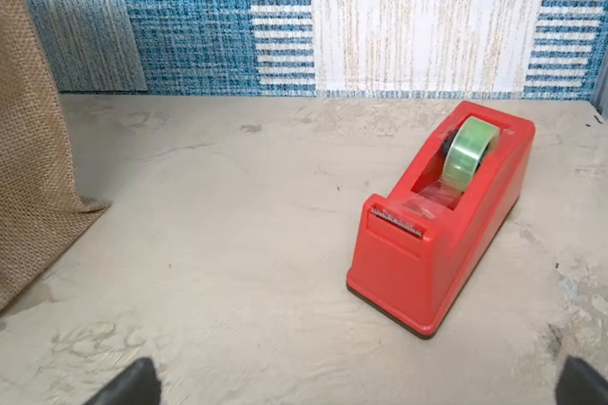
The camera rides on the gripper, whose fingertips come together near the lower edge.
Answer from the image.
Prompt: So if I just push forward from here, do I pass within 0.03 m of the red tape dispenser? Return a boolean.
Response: False

